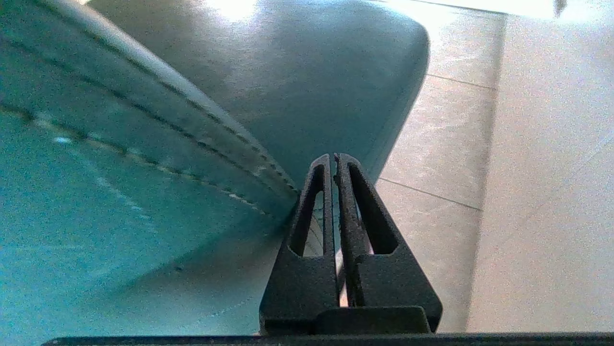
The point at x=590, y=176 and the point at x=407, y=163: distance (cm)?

roughly 65.8 cm

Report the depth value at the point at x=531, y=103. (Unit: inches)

Maybe 25.8 in.

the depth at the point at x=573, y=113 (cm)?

43.0 cm from the camera.

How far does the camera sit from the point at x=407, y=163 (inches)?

I'd estimate 39.1 in.

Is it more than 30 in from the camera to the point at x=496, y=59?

Yes

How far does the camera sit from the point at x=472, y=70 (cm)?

Approximately 128.3 cm.

